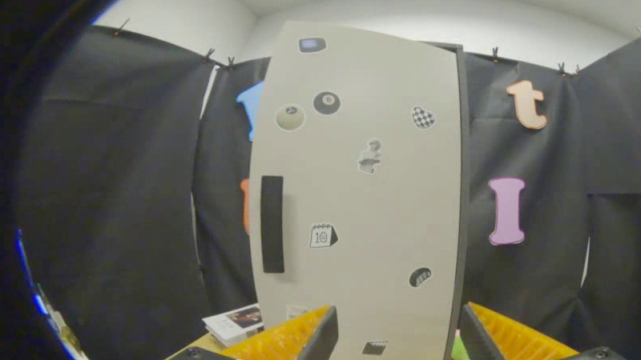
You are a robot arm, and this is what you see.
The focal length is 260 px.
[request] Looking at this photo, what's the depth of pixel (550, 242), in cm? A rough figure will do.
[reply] Somewhere near 75 centimeters.
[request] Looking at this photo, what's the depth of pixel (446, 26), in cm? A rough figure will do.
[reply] Somewhere near 145 centimeters.
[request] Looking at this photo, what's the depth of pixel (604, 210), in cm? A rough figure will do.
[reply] Somewhere near 58 centimeters.
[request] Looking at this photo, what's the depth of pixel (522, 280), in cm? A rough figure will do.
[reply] Somewhere near 77 centimeters.
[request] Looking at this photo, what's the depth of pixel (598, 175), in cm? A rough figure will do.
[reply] Somewhere near 63 centimeters.
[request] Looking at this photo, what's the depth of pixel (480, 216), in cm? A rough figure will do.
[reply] Somewhere near 85 centimeters.
